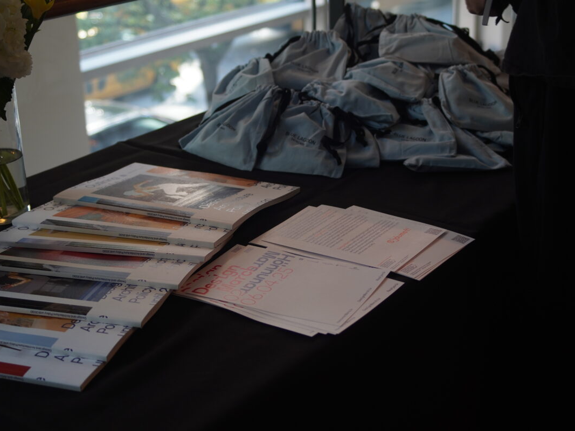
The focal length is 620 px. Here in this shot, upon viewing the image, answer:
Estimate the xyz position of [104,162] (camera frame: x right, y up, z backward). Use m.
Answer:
(-0.42, 0.12, -1.44)

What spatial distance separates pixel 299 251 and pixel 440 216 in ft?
0.97

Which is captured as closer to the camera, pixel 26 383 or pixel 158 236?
pixel 26 383

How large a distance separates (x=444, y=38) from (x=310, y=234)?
800 mm

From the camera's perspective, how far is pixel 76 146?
2.01 m

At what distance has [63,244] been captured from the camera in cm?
100

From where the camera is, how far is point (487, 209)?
1163mm

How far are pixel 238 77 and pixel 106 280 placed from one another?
0.81 m

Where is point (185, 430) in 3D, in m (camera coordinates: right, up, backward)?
(-0.11, -0.23, -0.67)

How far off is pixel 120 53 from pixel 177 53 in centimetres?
32

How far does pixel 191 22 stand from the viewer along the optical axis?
10.8 feet

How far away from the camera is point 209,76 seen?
346cm

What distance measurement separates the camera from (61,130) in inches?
75.3

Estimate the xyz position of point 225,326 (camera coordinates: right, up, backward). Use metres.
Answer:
(-0.08, -0.15, -0.85)

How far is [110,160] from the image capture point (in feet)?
4.77

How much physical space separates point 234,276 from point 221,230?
0.12 m

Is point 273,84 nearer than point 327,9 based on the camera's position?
Yes

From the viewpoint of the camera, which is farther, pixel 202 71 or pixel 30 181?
pixel 202 71

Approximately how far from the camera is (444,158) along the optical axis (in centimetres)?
132

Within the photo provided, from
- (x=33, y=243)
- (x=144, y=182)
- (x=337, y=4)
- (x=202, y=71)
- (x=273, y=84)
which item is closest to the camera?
(x=33, y=243)

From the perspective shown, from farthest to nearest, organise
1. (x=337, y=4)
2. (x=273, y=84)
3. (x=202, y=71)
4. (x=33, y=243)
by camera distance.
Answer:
(x=202, y=71)
(x=337, y=4)
(x=273, y=84)
(x=33, y=243)

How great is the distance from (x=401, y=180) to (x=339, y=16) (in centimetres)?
102

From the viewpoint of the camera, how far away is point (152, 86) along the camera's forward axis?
3368 mm
